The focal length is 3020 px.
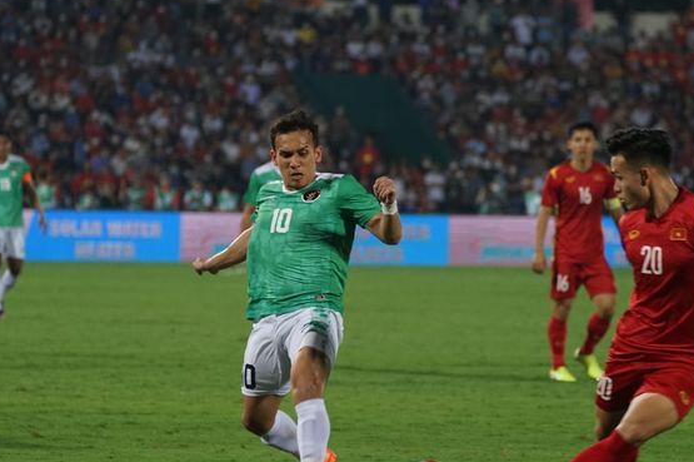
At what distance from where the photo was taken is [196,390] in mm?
24941

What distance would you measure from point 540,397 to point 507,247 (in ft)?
126

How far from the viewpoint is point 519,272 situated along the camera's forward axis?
59555 mm

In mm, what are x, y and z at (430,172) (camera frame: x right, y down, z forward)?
(1974, -1385, 71183)

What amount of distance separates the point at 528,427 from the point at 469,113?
179ft

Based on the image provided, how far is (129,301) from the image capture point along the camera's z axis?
43.3 meters

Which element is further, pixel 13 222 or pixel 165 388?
pixel 13 222

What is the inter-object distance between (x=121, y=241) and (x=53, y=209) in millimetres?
1910

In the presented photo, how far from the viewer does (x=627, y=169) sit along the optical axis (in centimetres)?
1342

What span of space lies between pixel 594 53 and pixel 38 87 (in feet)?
53.1

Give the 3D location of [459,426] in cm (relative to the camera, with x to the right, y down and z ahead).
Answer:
(80, 138, 2133)

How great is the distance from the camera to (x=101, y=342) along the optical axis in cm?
3228

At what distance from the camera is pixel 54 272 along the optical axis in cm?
5535

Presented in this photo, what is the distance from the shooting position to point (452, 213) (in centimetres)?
6748

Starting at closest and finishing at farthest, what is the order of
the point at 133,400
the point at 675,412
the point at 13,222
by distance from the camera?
1. the point at 675,412
2. the point at 133,400
3. the point at 13,222

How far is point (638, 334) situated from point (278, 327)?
1.96 meters

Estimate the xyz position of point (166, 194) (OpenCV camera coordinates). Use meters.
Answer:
(-3.87, -0.78, 64.98)

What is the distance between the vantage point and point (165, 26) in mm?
75868

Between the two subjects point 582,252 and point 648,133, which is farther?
point 582,252

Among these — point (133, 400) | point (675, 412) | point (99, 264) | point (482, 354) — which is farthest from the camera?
point (99, 264)

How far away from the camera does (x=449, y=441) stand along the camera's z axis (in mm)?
19853

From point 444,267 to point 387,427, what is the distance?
40887 mm

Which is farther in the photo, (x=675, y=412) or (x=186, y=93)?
(x=186, y=93)
